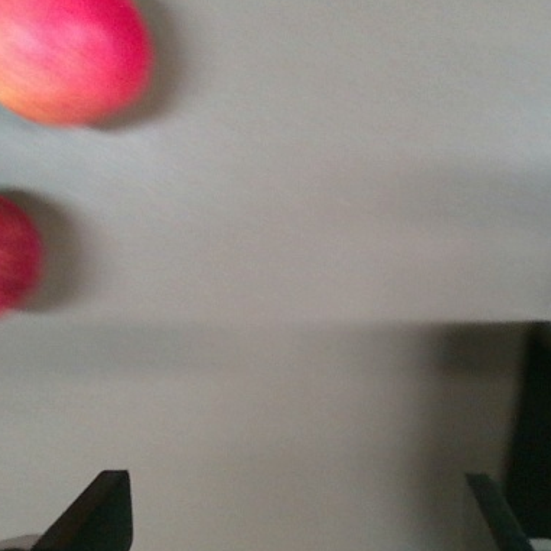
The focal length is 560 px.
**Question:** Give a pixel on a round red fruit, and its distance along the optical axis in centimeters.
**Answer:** (54, 36), 22.8 cm

